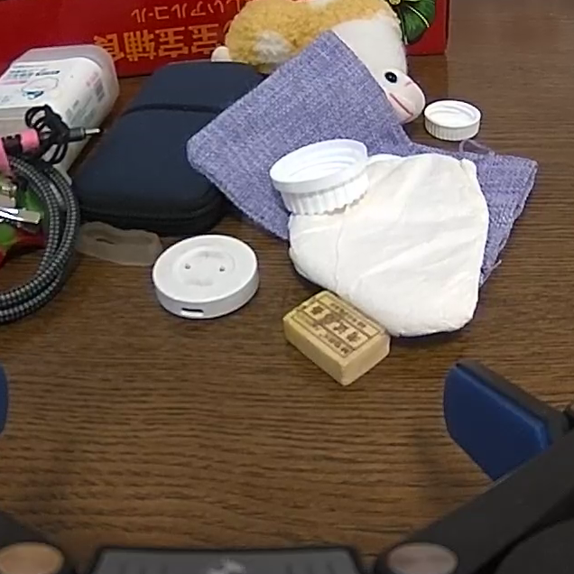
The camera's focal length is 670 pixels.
[request] Width of the white round puck at (203,278) please.
[reply] 0.04 m
[request] Width of the white cap at (323,176) please.
[reply] 0.04 m
[request] Would the small tan block at (328,330) go between two walls 0.01 m apart?
[reply] Nope
[request] Of the white round puck at (203,278) and the purple cloth at (323,95), which has the smaller depth?
[reply] The white round puck
[request] How far away does the small tan block at (328,330) sit from the point where this was shot?
[reply] 0.22 m
